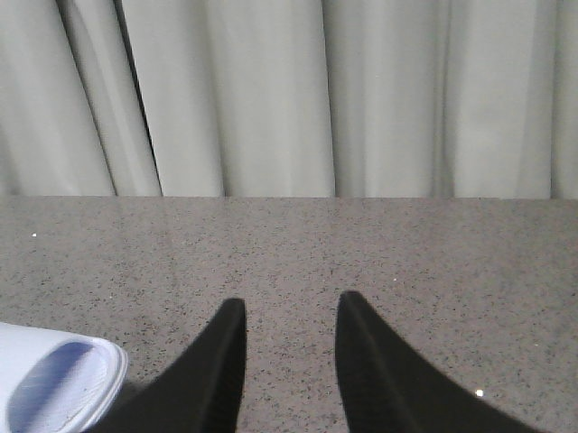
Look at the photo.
The distance from the surface at (269, 257) to the surface at (516, 345) is 25.8 cm.
The distance between the lens and the surface at (416, 393) is 6.9 cm.
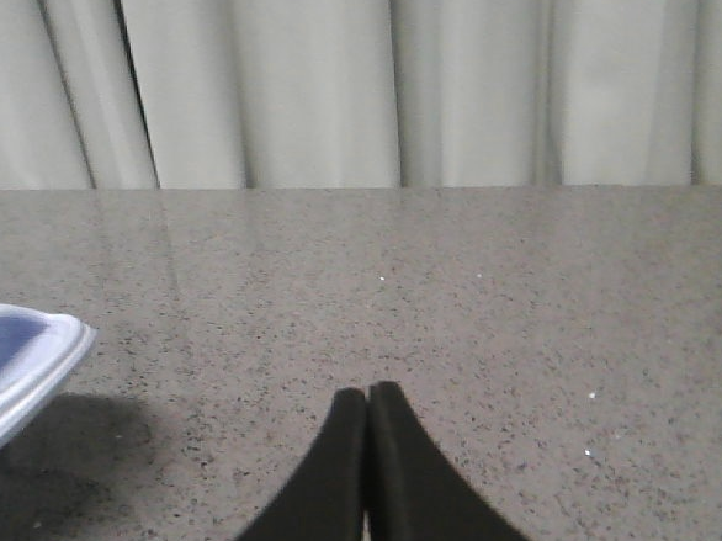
The distance from the surface at (255, 313) to the surface at (51, 199) is 36.0 cm.
The distance between the lens and the surface at (281, 528) is 7.0 cm.
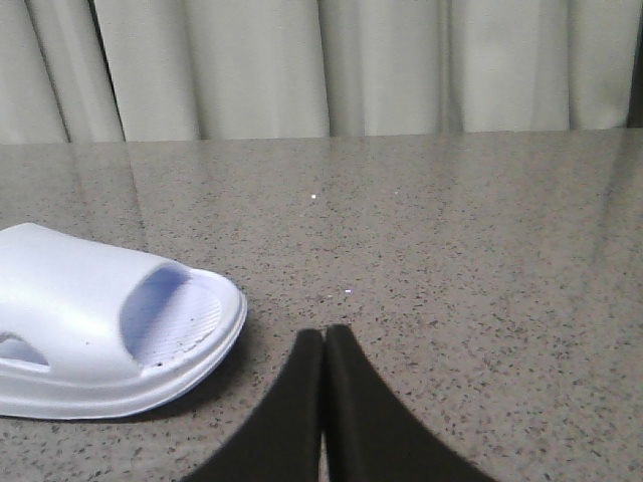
The distance from the surface at (6, 317) to the surface at (331, 237) is 20.8 cm.
The distance between the lens and the surface at (611, 441) is 18.9 cm.
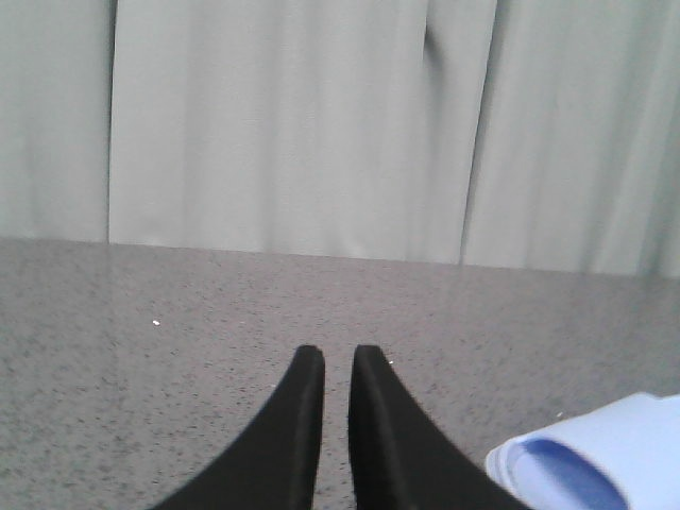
The distance from the surface at (642, 374) to the surface at (625, 17) is 42.8 cm.
The distance between the lens and the surface at (625, 17) is 63.3 cm.
